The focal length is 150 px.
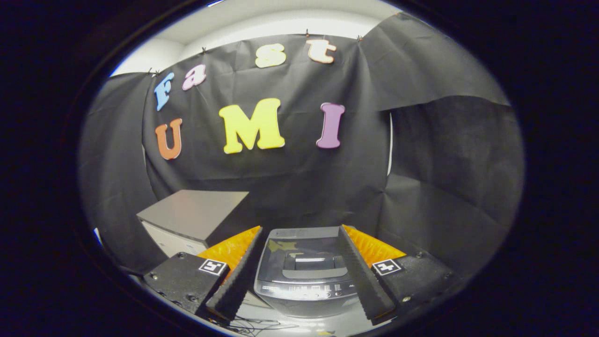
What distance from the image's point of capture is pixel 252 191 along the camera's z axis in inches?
33.75

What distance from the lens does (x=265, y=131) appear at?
739mm

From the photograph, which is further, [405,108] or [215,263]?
[405,108]

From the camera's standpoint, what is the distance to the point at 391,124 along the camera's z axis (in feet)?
2.162

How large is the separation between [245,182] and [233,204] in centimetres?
44.2

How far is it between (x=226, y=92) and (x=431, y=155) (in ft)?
3.529

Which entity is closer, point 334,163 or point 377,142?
point 377,142

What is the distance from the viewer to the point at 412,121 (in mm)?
508

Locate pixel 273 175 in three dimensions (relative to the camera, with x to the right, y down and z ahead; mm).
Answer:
(-172, 33, 835)

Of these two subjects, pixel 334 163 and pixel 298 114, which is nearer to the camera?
pixel 298 114

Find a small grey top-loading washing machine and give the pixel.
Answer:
[304,271]

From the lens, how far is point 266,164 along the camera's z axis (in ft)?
2.650

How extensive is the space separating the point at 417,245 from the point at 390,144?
61.8cm

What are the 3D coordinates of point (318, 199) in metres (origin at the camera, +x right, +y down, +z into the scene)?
(0.090, 0.202, 0.914)

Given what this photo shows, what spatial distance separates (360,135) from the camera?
76.0 centimetres

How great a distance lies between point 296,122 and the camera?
74.6 centimetres

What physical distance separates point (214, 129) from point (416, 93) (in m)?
1.000

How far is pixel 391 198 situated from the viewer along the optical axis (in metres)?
0.717

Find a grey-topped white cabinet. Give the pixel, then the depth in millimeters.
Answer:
(194, 218), 307 millimeters
